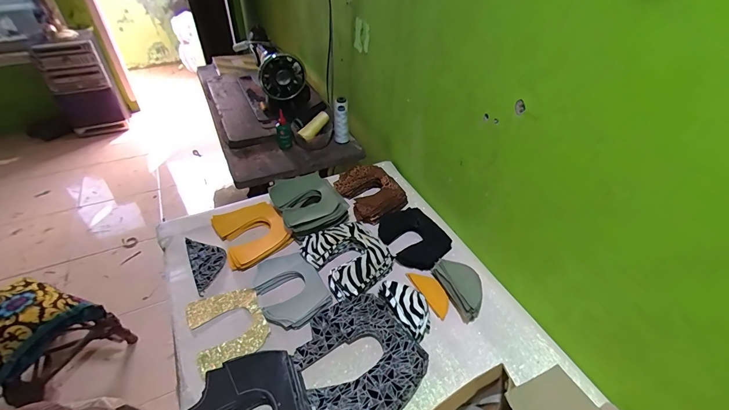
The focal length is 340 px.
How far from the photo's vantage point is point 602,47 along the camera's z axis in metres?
0.407

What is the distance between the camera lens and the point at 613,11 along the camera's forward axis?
387 millimetres

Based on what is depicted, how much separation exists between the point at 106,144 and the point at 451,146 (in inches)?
88.65

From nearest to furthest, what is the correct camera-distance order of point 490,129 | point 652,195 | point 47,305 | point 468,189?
point 652,195 < point 490,129 < point 468,189 < point 47,305

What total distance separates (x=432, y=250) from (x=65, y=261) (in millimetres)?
1685

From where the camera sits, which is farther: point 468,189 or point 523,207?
point 468,189

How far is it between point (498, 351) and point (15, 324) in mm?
1261

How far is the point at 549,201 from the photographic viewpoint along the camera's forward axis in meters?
0.557

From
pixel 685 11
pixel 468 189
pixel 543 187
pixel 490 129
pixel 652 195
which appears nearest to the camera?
pixel 685 11

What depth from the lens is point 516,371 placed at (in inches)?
22.30

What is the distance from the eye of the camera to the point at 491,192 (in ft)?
2.159

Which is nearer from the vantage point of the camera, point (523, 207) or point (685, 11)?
point (685, 11)

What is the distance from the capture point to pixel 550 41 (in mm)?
468

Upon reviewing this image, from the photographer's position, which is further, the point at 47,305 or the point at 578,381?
the point at 47,305

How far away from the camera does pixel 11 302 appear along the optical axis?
101.3cm

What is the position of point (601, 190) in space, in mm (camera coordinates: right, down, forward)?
(331, -21, 479)

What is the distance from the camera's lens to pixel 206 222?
0.796 metres

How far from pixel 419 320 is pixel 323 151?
1.946ft

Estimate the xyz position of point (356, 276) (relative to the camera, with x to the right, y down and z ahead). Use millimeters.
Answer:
(-15, 135, 647)

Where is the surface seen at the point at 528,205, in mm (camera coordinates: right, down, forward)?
(284, 1, 593)

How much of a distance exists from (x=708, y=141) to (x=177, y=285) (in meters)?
0.828

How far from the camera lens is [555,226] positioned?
0.562m

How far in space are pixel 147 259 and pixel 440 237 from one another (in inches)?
56.66
